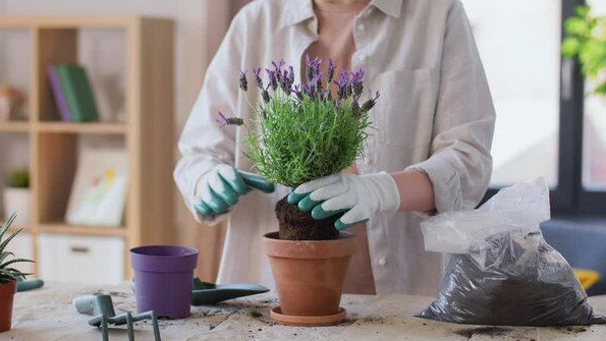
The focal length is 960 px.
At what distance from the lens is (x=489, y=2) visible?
3.68m

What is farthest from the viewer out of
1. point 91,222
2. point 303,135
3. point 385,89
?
point 91,222

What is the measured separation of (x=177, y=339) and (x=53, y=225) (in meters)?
2.26

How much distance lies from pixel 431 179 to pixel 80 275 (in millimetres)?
2047

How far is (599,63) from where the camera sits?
3022 millimetres

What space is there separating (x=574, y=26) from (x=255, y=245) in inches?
60.7

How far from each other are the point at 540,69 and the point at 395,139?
1.88m

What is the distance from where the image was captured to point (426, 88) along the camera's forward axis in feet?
6.37

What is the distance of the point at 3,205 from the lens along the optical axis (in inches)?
155

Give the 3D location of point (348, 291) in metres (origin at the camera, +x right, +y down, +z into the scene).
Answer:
(0.09, 0.25, 1.96)

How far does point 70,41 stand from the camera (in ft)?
12.1

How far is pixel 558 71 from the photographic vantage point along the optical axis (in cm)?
364

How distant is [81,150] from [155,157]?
0.45m

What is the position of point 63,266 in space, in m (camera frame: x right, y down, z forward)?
(-0.88, 0.35, 3.50)

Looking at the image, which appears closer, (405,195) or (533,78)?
(405,195)

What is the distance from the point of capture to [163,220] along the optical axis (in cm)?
356

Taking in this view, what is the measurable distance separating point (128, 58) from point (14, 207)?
2.54 ft

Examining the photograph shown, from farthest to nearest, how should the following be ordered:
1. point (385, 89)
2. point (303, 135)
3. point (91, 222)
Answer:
point (91, 222), point (385, 89), point (303, 135)

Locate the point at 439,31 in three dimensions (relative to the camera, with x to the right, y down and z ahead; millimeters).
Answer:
(276, -282, 1937)

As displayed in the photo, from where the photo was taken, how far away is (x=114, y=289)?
1.79 meters

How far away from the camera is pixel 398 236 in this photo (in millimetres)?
1987

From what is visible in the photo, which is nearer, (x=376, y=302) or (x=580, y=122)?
(x=376, y=302)

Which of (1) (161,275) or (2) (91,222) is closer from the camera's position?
(1) (161,275)
